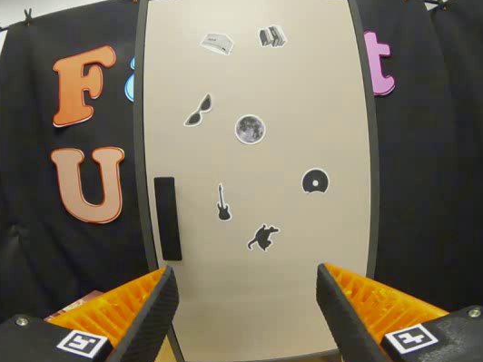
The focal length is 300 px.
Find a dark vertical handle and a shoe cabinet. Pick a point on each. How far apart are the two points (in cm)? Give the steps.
Dark vertical handle: at (168, 219), depth ≈ 39.5 cm
Shoe cabinet: at (254, 171), depth ≈ 43.1 cm
Difference in the image plane ≈ 14.2 cm
Depth difference = 43.1 - 39.5 = 3.6 cm
Straight-line distance = √(difference in the image plane² + depth difference²) = √(14.2² + 3.6²) = 14.6 cm
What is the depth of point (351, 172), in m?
0.436
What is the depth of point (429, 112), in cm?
97.7
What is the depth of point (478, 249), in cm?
81.1
